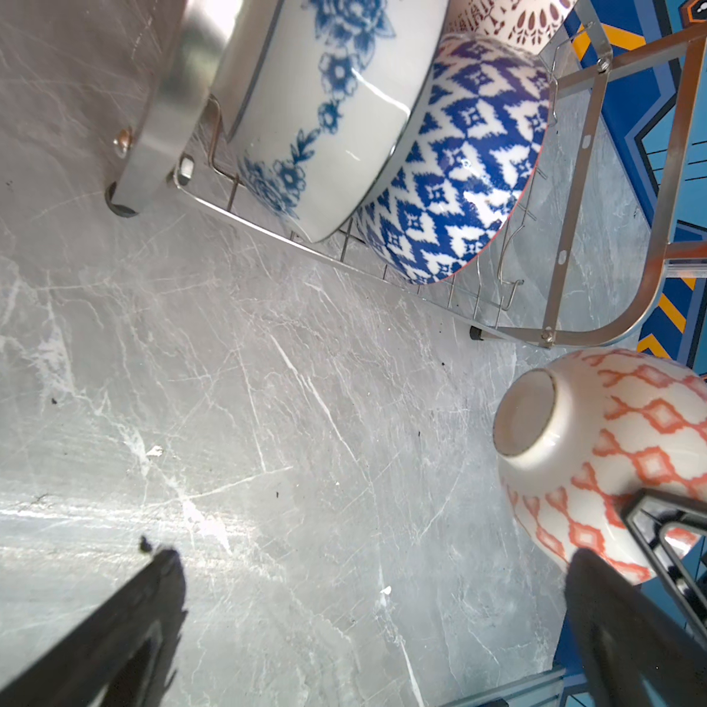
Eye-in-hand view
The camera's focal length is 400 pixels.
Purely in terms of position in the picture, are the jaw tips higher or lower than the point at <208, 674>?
Higher.
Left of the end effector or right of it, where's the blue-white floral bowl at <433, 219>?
Right.
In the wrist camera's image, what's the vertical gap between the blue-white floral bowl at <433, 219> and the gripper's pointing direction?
2.2 inches up.
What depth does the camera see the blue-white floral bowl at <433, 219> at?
6.8 inches.
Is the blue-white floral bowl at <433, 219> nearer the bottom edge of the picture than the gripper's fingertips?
No.
